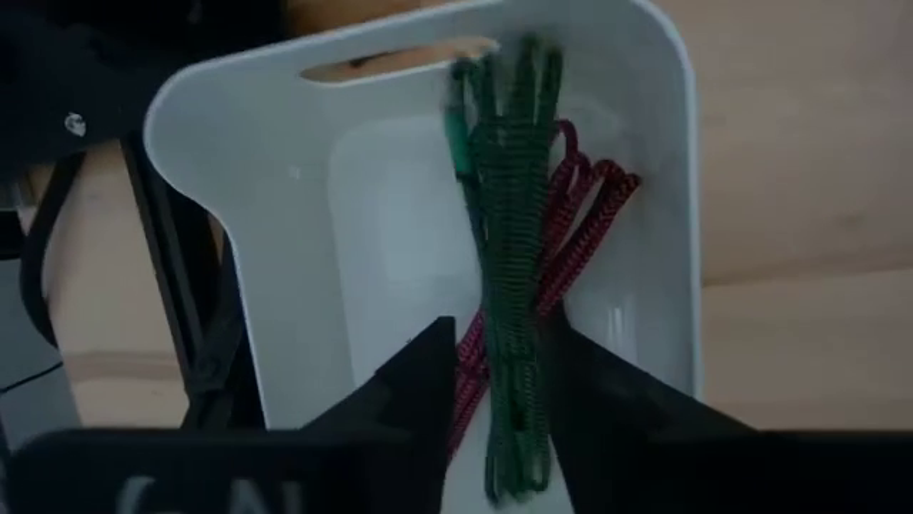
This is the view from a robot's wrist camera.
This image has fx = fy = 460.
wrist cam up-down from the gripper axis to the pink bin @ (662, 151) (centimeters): No pink bin visible
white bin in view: Yes
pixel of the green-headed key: No green-headed key in this image
